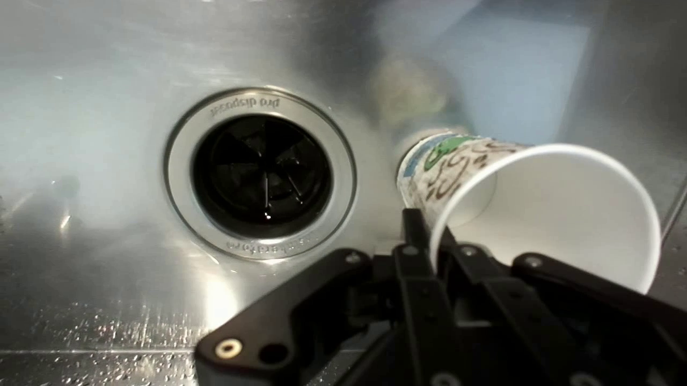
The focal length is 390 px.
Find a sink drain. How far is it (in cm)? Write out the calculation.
Pixel: (179, 183)
Edges: (164, 173), (359, 173)
Size in pixels = 359 − 164 = 195 px
Physical size ≈ 11.9 cm
Depth = focal length × physical size ÷ size in pixels = 390 × 11.9 ÷ 195 = 23.8 cm
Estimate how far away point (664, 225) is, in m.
0.283
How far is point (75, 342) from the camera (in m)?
0.284
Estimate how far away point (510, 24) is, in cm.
21.5
